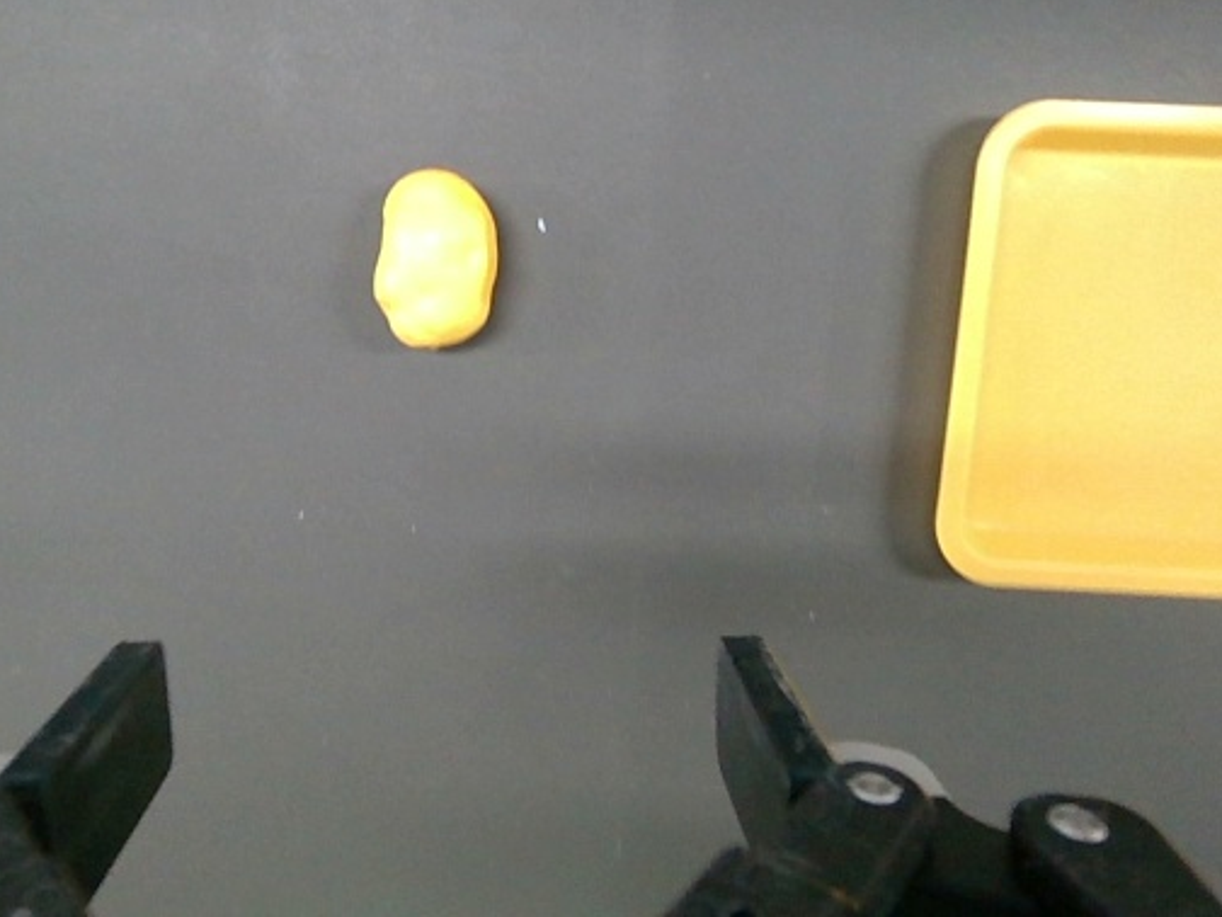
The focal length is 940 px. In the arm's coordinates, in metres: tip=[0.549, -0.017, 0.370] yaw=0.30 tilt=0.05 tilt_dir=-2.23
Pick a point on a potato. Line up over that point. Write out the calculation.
Potato: at (440, 258)
Where the gripper would land: (514, 377)
Error right in the picture ≈ -0.037 m
Error up in the picture ≈ 0.069 m
Picture right, in the arm's axes = (cos(yaw), sin(yaw)) = (cos(0.30), sin(0.30)) = (0.955, 0.296)
Picture up, in the arm's axes = (-sin(yaw), cos(yaw)) = (-0.296, 0.955)
Move = error right × picture right + error up × picture up = -0.037 × (0.955, 0.296) + 0.069 × (-0.296, 0.955) = (-0.056, 0.055) m
Target = tip + move = (0.549, -0.017) + (-0.056, 0.055) = (0.493, 0.038) m
Length of the move = √((-0.056)² + 0.055²) = 0.078 m
Lined up already (within 0.02 m)? 0.078 ≥ 0.02, so no
